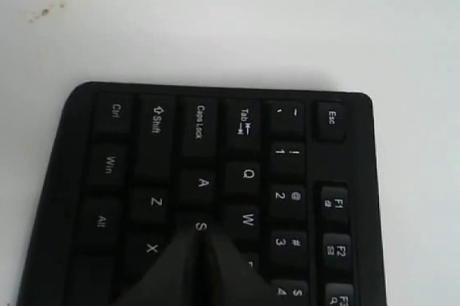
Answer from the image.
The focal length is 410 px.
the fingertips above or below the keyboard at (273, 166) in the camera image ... Below
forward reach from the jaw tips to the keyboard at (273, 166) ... 5.7 centimeters
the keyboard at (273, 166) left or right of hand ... Right
